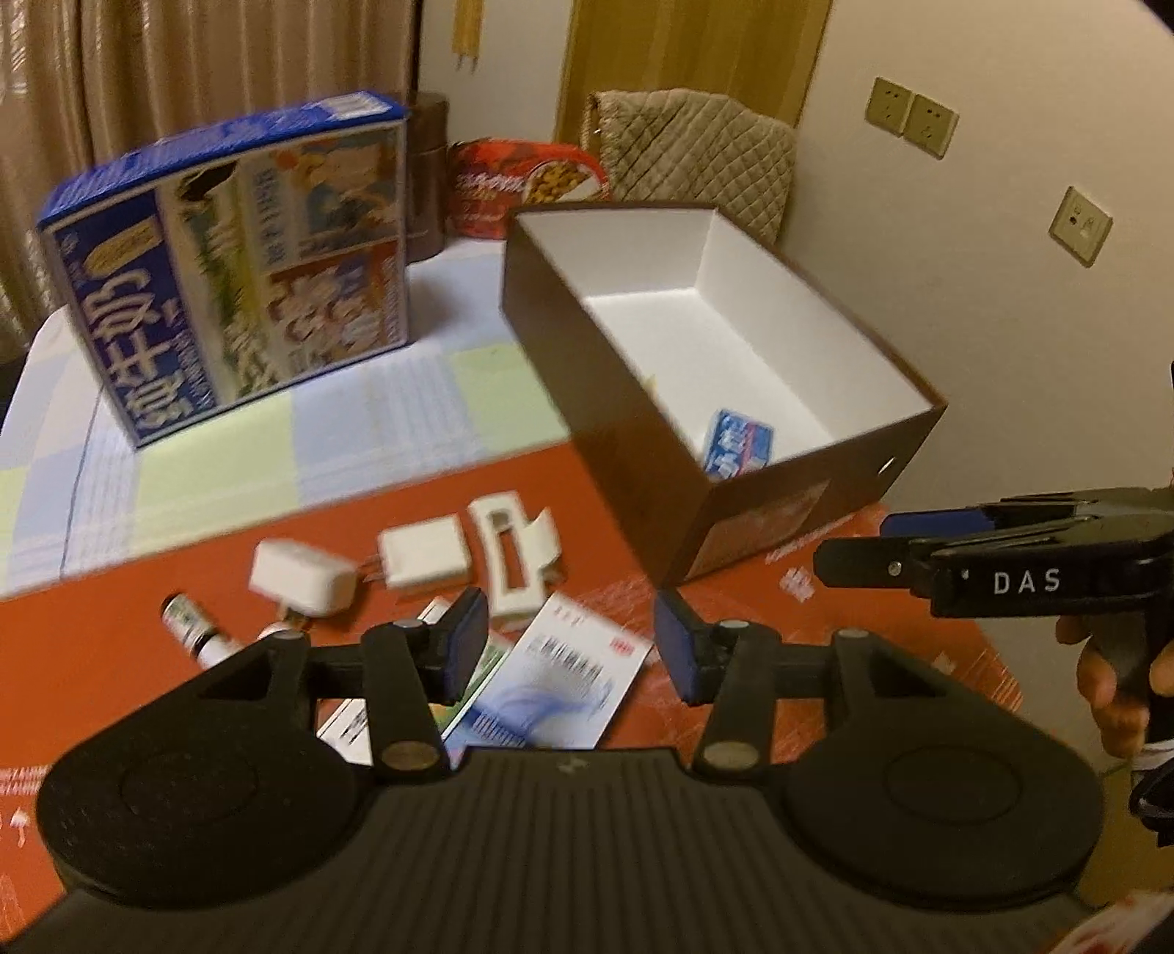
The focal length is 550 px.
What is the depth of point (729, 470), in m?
0.390
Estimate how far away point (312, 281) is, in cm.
37.8
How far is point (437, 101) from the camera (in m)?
0.480
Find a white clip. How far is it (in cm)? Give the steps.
Pixel: (495, 514)
Endpoints: (486, 560), (559, 545)
Apparent size = sqrt((559 - 486)^2 + (560 - 545)^2) = 75 px
Real size: about 4.5 cm
Distance from the camera = focal length * real size / apparent size = 550 * 4.5 / 75 = 33.0 cm
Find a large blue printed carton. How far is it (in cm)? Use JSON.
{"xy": [230, 263], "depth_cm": 32.0}
